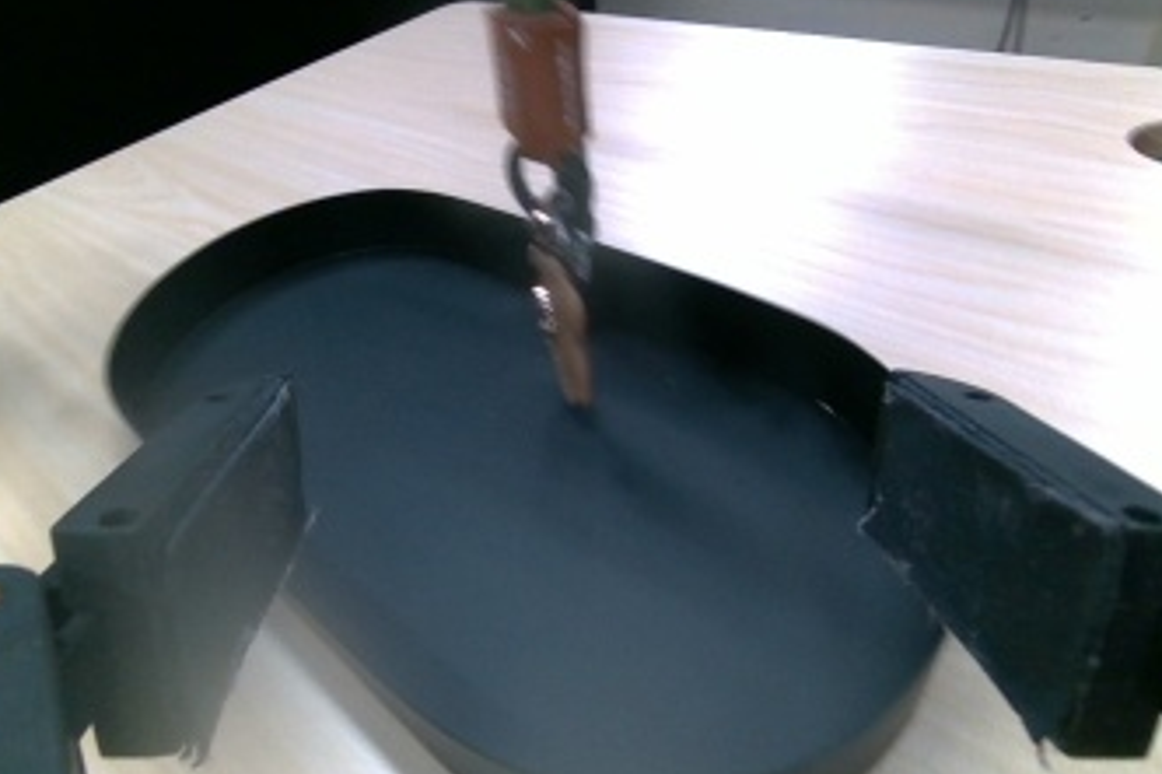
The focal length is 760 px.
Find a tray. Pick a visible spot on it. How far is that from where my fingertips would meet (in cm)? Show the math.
Where the fingertips would meet: at (580, 408), depth ≈ 11.2 cm
Tray: at (596, 583), depth ≈ 20.2 cm
Forward = object depth - fingertip depth = 20.2 - 11.2 = 9.0 cm
Right of the fingertips ≈ 1.1 cm
Down from the fingertips ≈ 5.2 cm
Total distance = √(forward² + right² + down²) = √(9.0² + 1.1² + 5.2²) = 10.5 cm
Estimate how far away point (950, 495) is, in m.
0.080
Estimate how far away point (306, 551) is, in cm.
22.3
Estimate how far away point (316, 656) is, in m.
0.199
